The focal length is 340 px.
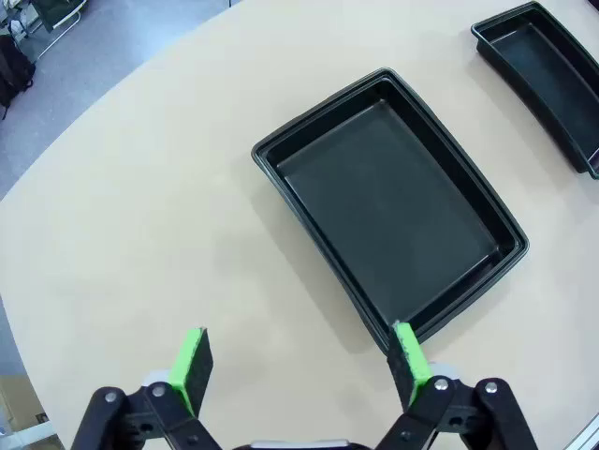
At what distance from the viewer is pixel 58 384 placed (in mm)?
270

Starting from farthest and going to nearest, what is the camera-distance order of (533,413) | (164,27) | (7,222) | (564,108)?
1. (164,27)
2. (7,222)
3. (564,108)
4. (533,413)

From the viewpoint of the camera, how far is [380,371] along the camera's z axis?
0.796ft

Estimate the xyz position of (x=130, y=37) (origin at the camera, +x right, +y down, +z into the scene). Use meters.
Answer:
(-0.898, -1.016, 1.431)

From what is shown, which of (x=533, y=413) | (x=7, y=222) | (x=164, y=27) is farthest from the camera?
(x=164, y=27)

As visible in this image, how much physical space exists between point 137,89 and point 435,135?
0.30 m

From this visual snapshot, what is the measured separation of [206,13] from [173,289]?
1.64 m

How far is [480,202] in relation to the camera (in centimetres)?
24.0

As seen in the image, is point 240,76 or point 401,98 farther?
point 240,76

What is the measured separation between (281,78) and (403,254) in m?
0.20

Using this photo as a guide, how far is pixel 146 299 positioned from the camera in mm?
275

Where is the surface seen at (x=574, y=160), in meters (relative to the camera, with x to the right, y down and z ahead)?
(0.262, -0.065, 0.240)

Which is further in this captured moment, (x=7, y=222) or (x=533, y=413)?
(x=7, y=222)

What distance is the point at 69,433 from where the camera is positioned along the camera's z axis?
0.26 meters

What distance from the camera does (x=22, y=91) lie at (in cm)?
149.7

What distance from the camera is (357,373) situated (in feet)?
0.80

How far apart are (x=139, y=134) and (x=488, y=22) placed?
373 millimetres

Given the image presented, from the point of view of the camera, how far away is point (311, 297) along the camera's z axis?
0.26m

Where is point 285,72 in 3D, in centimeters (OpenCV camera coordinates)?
(-1.3, -14.9, 29.8)

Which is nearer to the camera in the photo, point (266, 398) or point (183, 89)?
point (266, 398)

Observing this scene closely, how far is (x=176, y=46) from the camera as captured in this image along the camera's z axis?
324 mm

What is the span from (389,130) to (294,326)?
18.0cm

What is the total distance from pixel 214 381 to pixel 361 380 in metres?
0.12
